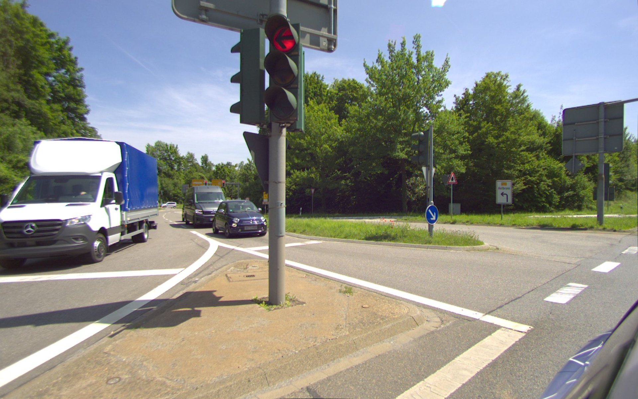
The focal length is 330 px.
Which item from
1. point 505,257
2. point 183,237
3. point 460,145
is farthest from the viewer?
point 460,145

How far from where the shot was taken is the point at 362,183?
39956 millimetres

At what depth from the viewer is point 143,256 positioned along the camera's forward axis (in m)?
8.62

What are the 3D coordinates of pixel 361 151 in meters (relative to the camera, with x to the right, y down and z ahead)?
(4.34, -3.97, 30.97)

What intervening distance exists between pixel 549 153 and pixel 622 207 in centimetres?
1028

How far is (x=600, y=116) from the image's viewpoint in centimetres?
1551

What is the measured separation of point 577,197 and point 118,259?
41724mm

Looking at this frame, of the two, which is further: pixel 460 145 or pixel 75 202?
pixel 460 145

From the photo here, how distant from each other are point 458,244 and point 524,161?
33.1 m

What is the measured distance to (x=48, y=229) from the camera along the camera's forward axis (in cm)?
713

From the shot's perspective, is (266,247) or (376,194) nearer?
(266,247)

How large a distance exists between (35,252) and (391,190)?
37.0 m

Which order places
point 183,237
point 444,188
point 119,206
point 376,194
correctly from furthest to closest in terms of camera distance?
point 376,194
point 444,188
point 183,237
point 119,206

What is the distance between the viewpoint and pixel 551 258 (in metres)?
7.67

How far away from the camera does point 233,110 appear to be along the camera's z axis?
4251mm

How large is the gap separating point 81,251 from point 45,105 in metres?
39.1

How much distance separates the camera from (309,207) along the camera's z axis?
149 feet

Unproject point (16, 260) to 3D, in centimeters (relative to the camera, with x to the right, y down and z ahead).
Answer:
(-684, 142, 756)

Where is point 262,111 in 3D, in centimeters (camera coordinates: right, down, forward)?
(-64, -97, 400)

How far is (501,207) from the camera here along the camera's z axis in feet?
108

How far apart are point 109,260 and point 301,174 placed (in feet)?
128

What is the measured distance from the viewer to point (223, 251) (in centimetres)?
903

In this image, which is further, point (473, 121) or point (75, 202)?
point (473, 121)
